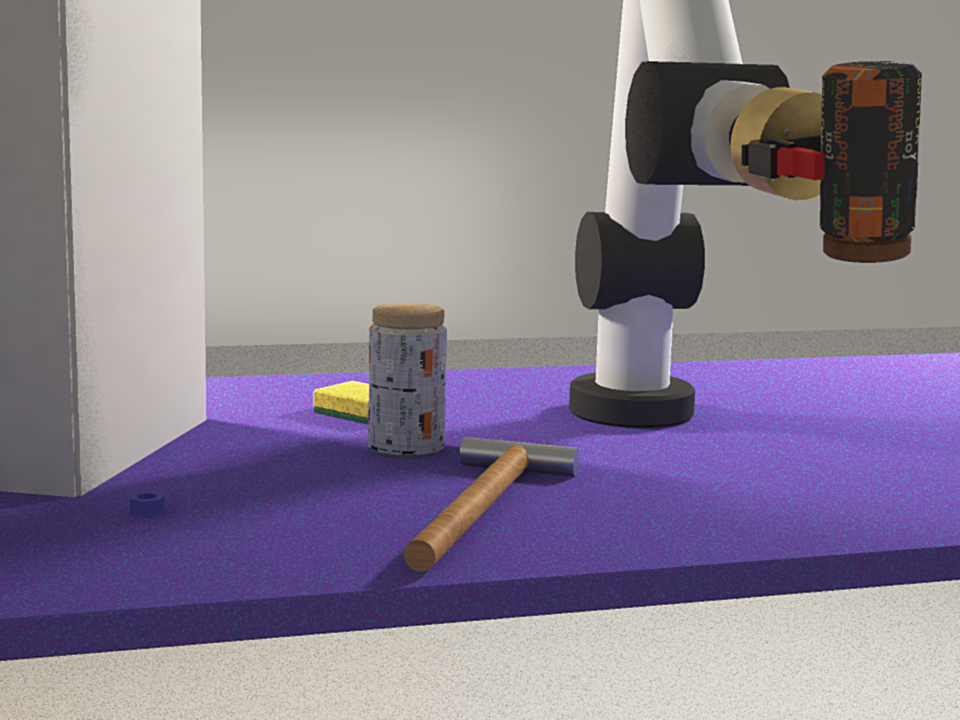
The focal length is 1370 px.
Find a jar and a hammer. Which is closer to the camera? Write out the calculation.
Jar: pixel (870, 160), depth ≈ 95.2 cm
Hammer: pixel (485, 490), depth ≈ 115.5 cm
Depths: 95.2 < 115.5
Closer to the camera: jar
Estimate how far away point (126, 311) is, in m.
1.253
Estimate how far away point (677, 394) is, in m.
1.485
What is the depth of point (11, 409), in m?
1.178
